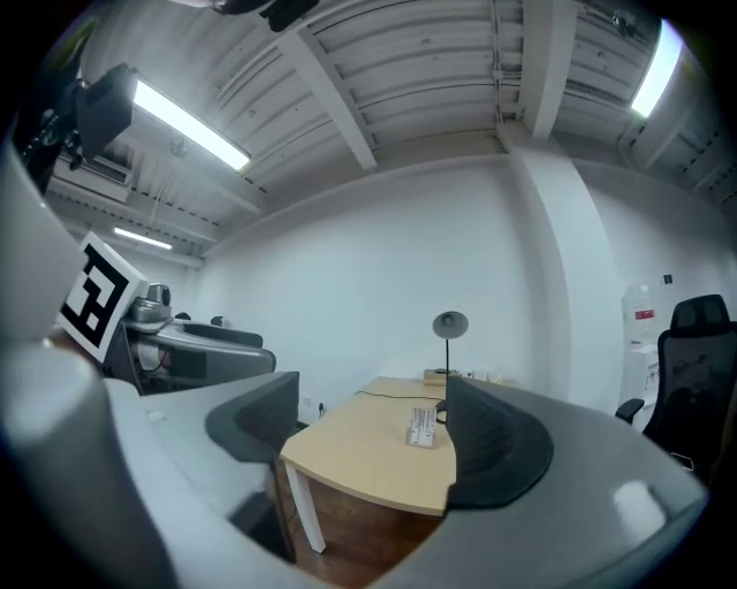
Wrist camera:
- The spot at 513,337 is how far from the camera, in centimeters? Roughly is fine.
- 98 cm
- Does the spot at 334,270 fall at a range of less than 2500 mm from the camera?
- yes
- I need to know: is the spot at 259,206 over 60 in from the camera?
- yes
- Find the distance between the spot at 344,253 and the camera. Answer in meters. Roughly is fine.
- 1.58 m
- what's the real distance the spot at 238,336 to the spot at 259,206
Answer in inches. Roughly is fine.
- 105 in
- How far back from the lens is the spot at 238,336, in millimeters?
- 187 mm
